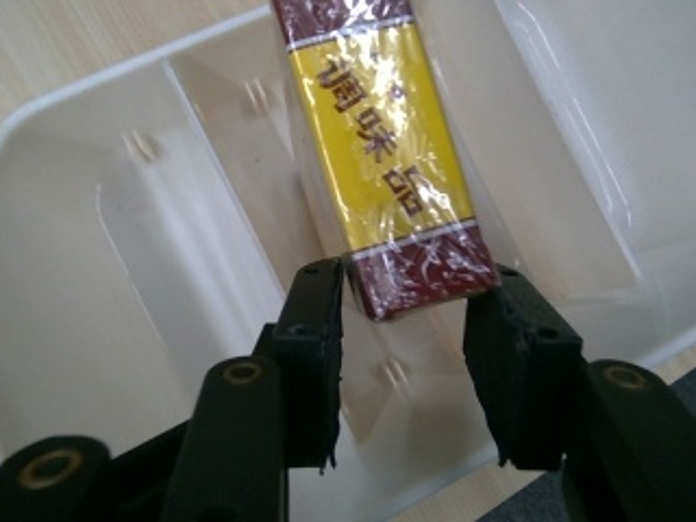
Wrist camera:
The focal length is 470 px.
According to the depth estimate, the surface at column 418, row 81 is 0.077 m from the camera.
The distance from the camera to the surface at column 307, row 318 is 0.079 m.
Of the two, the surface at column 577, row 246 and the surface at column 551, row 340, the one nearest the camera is the surface at column 551, row 340.
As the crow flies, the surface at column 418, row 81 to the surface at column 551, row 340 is 0.046 m.
